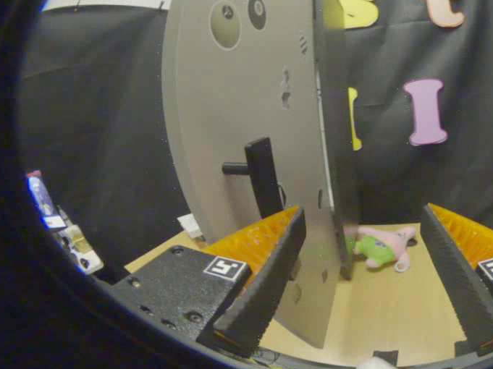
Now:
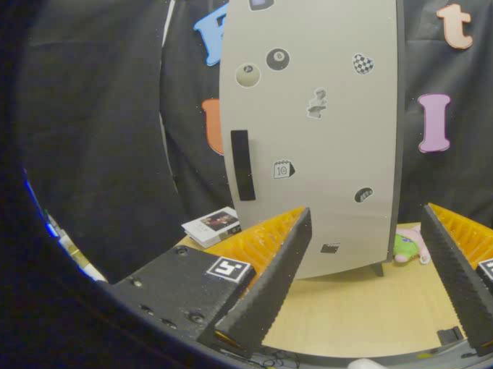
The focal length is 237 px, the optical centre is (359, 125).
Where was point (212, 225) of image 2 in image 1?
[198, 220]
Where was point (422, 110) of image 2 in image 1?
[410, 98]
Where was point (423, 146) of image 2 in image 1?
[414, 138]
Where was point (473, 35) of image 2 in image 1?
[464, 11]
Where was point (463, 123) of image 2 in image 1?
[463, 110]
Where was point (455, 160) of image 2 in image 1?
[458, 154]
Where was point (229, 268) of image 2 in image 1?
on the gripper
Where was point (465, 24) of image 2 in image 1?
[452, 1]
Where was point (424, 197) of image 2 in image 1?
[423, 196]
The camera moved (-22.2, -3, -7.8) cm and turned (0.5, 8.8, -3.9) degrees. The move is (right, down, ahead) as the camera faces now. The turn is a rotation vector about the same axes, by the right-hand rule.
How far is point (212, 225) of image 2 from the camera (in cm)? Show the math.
In image 1: (198, 220)
Lens distortion: too large to triangulate
Estimated depth ~ 70.1 cm
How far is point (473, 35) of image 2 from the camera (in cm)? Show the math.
In image 1: (464, 11)
Lens distortion: too large to triangulate
Estimated depth ~ 110.9 cm
